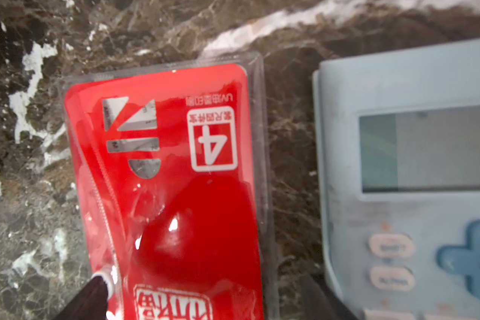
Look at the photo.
When shrinking the frame from the left edge only, which survives the crop longest, the light-blue calculator @ (449, 154) or the red plastic packet @ (175, 174)? -> the light-blue calculator
To push the red plastic packet @ (175, 174) toward the light-blue calculator @ (449, 154), should I put my hand on the right or left side of the red plastic packet @ (175, 174), as seen from the camera? -> left
